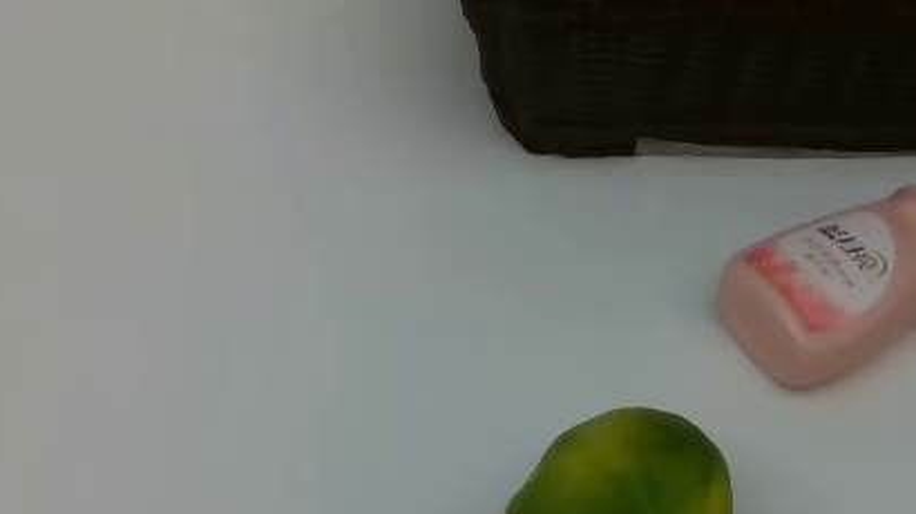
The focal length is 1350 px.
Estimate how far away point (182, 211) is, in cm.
48.7
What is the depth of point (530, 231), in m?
0.491
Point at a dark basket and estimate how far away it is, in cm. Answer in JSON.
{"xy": [745, 18], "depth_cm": 44.5}
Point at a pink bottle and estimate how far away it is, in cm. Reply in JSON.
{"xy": [829, 291], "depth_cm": 43.2}
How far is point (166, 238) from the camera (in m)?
0.479
